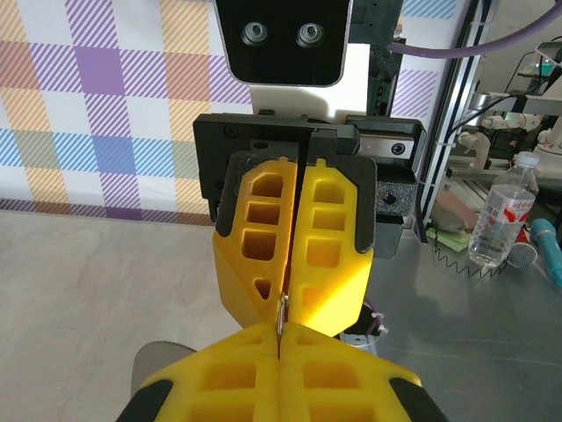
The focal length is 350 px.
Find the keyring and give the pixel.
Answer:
[281,309]

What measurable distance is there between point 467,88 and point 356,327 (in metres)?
0.481

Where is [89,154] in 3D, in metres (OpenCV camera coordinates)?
(-0.420, -0.130, 0.769)

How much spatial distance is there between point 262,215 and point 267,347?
51 mm

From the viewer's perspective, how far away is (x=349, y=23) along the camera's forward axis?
4.37 inches

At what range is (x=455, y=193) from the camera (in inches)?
38.88

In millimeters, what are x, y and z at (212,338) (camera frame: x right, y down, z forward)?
(-92, 182, 494)

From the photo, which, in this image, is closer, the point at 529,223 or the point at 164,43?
the point at 164,43

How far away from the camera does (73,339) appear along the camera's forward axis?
0.478 metres

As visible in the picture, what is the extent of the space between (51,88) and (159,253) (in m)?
0.412

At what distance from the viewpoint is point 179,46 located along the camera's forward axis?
0.654 m

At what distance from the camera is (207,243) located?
702 millimetres

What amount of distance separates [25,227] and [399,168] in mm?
799

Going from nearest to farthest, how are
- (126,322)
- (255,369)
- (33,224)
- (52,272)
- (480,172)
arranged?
(255,369)
(126,322)
(52,272)
(33,224)
(480,172)

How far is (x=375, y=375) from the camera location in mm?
65

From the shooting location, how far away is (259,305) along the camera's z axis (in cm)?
9.9

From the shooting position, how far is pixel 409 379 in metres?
0.064

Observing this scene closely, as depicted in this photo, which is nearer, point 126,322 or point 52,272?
point 126,322
